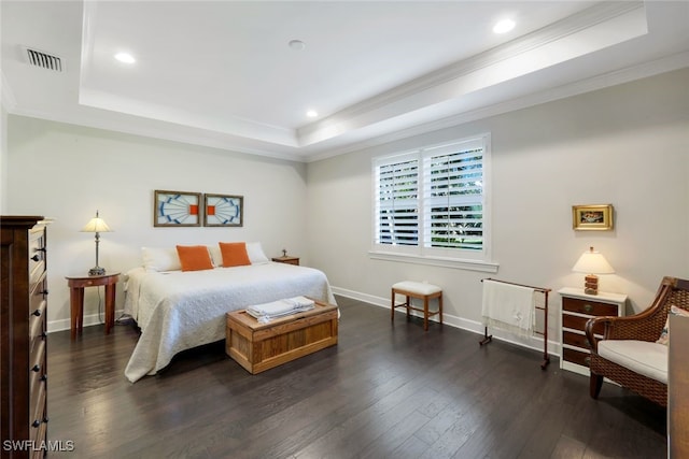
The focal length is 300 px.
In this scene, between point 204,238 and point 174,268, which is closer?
point 174,268

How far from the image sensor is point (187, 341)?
279 cm

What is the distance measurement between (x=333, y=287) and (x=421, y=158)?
9.03 feet

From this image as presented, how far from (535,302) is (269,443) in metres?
2.78

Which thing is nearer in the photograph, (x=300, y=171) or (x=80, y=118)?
(x=80, y=118)

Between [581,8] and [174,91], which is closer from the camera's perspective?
[581,8]

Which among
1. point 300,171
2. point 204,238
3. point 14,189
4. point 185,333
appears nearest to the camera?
point 185,333

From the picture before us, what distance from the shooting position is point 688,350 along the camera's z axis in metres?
1.10

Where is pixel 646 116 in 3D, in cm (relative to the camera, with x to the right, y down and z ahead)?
(253, -95, 254)

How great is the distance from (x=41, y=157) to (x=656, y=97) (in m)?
6.17

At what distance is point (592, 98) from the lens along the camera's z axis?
2787 mm

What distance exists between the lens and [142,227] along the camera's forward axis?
420 cm

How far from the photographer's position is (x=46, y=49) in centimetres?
225

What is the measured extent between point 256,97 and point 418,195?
7.93ft

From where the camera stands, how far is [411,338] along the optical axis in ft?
11.3

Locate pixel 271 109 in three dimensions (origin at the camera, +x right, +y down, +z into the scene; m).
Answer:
(-0.98, -1.62, 4.08)

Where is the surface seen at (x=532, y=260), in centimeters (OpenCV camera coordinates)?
(197, 33, 318)

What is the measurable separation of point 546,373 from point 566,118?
237cm

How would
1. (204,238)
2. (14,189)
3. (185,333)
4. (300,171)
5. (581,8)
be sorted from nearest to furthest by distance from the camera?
(581,8), (185,333), (14,189), (204,238), (300,171)

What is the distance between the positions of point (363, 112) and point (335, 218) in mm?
2030

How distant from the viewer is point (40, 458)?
4.92 feet

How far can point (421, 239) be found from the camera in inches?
164

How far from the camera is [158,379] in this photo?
2502 mm
